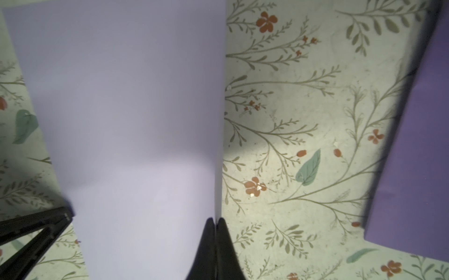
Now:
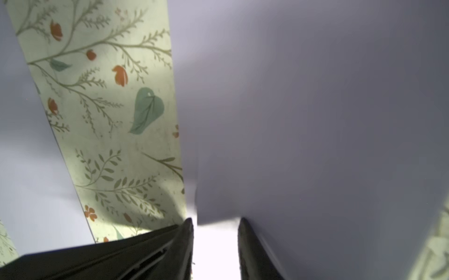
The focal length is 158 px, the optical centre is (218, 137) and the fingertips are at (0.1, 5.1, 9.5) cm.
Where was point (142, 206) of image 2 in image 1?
[33, 203]
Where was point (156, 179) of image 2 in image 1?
[41, 175]
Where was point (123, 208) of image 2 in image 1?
[15, 210]
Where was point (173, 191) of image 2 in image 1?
[56, 182]
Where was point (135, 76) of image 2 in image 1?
[13, 102]
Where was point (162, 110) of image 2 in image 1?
[38, 123]
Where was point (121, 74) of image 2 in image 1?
[1, 102]
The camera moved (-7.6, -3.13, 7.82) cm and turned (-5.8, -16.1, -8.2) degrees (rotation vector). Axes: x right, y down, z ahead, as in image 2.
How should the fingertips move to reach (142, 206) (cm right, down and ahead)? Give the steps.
Match in image 1: (33, 203)
Lens distortion: small
Corrected for the turn = (33, 203) rotated by (5.8, 16.1, 8.2) degrees = (112, 155)
Parallax in y = 155 - 206 = -51 px
Pixels from centre = 155 - 137 = 18 px
Depth = (focal length * move down - pixels from centre * move ahead) / parallax = (158 * (-3.13) - 18 * 7.82) / (-51) = (-494.54 - 140.76) / (-51) = -635.3 / (-51) = 12.5 cm
Right of the camera ≈ -6.0 cm
Down from the camera ≈ 5.1 cm
From the fingertips = (right, down, depth) - fingertips = (-6.0, 5.1, 12.5) - (0.1, 5.1, 9.5) = (-6.1, 0.0, 3.0) cm
Between the fingers? no
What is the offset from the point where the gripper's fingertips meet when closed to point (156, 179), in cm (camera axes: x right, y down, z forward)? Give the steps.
Match in image 1: (41, 175)
Lens distortion: small
Corrected for the turn = (41, 175) rotated by (5.8, 16.1, 8.2) degrees = (118, 135)
Parallax in y = 135 - 179 = -44 px
Pixels from centre = 135 - 137 = -2 px
Depth = (focal length * move down - pixels from centre * move ahead) / parallax = (158 * (-3.13) - (-2) * 7.82) / (-44) = (-494.54 - (-15.64)) / (-44) = -478.9 / (-44) = 10.9 cm
Right of the camera ≈ -4.2 cm
Down from the camera ≈ 2.7 cm
From the fingertips = (right, down, depth) - fingertips = (-4.2, 2.7, 10.9) - (0.1, 5.1, 9.5) = (-4.3, -2.4, 1.4) cm
Between the fingers? no
